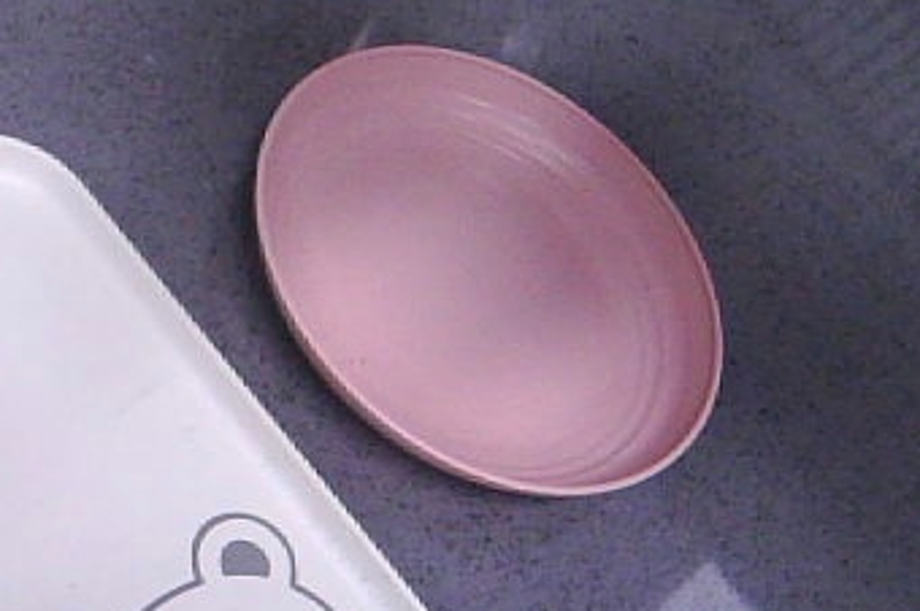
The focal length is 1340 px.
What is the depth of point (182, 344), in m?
0.45
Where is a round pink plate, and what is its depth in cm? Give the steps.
Pixel: (485, 271)
Endpoints: (298, 85), (671, 458)
Apparent span = √((671 − 298)² + (458 − 85)²) = 528 px
Actual span ≈ 19.8 cm
Distance from the camera = focal length × actual span ÷ apparent span = 1340 × 19.8 ÷ 528 = 50.2 cm
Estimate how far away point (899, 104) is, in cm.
71.4
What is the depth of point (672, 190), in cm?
60.9
